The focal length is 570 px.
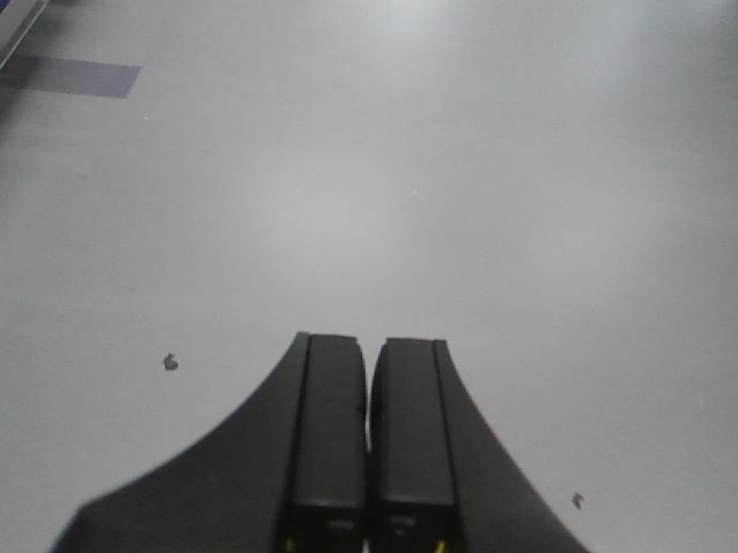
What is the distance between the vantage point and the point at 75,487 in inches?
36.74

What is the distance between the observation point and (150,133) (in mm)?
1449

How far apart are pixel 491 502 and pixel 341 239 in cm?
121.0

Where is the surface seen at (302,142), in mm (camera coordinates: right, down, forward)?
(-139, -278, 1462)

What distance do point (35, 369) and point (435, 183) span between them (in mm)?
922

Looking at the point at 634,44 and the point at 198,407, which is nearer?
the point at 198,407

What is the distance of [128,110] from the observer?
4.904ft

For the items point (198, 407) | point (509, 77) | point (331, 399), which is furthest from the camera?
point (509, 77)

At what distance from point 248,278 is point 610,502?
77.9 centimetres

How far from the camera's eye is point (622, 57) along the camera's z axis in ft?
5.604

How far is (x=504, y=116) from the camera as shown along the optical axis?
1.545m

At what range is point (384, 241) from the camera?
1278 millimetres

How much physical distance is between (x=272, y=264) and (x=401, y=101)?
0.632 metres

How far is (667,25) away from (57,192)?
1.803 meters

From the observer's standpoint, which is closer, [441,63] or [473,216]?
[473,216]

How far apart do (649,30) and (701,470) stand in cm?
135.0

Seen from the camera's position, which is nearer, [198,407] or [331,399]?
[331,399]

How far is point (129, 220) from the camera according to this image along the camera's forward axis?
4.182ft

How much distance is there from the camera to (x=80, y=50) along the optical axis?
164.8 cm

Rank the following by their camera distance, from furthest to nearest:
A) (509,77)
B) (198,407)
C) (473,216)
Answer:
(509,77)
(473,216)
(198,407)

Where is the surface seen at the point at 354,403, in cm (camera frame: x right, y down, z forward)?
(0.0, 2.4, 9.2)

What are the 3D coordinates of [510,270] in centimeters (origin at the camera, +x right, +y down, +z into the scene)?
(32.9, 4.0, 124.3)

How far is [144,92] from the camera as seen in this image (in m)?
1.543
